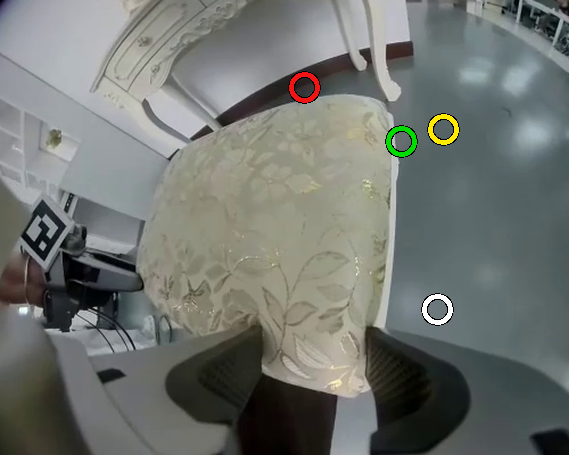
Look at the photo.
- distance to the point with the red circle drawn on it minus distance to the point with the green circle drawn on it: 385mm.
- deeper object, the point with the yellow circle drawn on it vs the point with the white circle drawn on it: The point with the yellow circle drawn on it.
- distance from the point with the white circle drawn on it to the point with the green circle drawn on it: 559mm.
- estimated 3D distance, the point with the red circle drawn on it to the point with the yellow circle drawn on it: 797mm.
